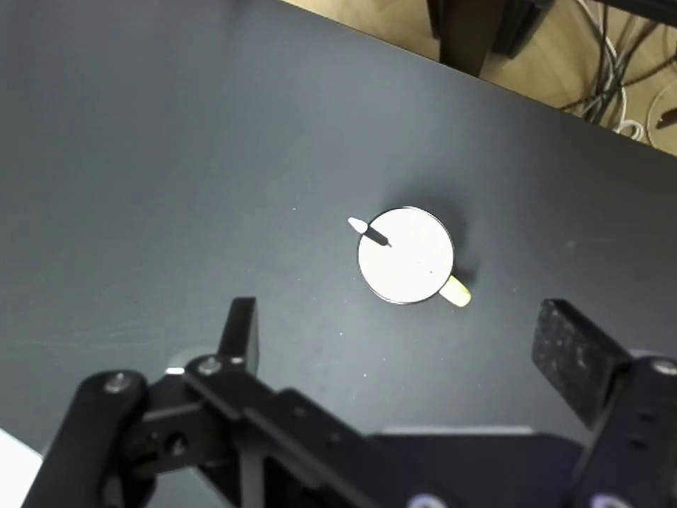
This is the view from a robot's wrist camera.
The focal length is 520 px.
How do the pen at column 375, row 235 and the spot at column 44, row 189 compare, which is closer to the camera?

the pen at column 375, row 235

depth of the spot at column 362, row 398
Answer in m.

0.629 m

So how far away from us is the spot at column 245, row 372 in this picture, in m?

0.114 m

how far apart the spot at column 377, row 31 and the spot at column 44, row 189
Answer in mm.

1024 mm

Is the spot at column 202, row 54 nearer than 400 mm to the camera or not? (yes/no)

no

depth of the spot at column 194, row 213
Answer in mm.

645 mm

